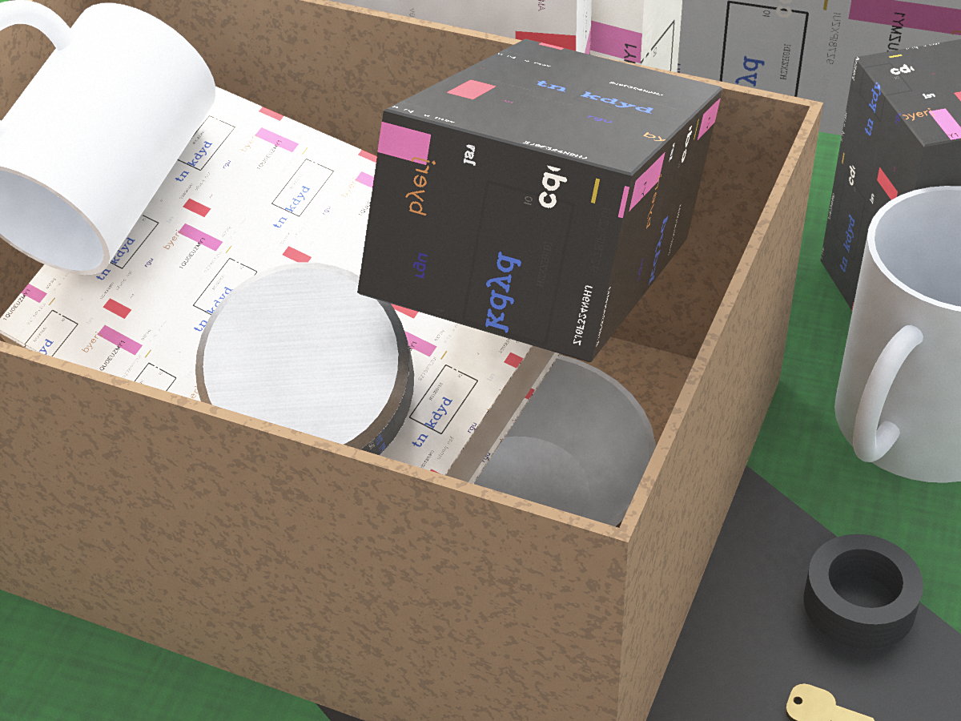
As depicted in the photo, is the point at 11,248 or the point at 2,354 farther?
the point at 11,248

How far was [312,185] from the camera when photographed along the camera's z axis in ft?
2.28

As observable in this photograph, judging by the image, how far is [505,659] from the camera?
565 mm

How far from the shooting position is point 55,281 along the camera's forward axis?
0.70 meters

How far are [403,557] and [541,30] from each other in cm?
30.9

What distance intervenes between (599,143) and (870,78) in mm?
256

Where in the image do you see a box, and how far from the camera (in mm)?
(536, 194), 522 mm

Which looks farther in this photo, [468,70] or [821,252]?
[821,252]

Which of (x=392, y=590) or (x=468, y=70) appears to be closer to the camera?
(x=392, y=590)

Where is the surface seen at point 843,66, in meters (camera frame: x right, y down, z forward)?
(0.286, -0.231, 1.195)

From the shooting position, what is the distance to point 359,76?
2.451 feet

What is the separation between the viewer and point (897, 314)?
67.1 cm

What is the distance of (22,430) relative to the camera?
0.59 metres

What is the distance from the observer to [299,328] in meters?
0.60

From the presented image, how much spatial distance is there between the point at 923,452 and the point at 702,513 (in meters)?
0.14

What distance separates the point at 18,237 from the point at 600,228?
299mm

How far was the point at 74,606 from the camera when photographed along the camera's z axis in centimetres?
67.7

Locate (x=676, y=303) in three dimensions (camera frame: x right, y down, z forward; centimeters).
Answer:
(9.8, -2.9, 76.4)
